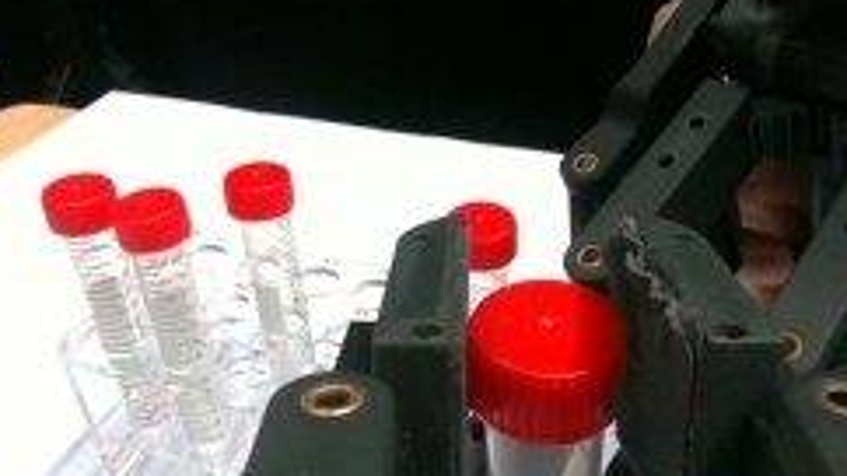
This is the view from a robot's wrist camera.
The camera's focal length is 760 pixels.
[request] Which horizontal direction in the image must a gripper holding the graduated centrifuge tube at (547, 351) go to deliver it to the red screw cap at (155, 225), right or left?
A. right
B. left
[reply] B
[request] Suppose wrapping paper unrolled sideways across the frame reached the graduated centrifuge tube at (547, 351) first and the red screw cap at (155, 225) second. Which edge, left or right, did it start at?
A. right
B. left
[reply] A
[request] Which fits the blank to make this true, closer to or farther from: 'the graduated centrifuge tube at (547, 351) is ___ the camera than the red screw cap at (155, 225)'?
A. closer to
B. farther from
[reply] A
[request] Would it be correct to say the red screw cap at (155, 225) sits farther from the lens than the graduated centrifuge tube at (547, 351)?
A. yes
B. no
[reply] A
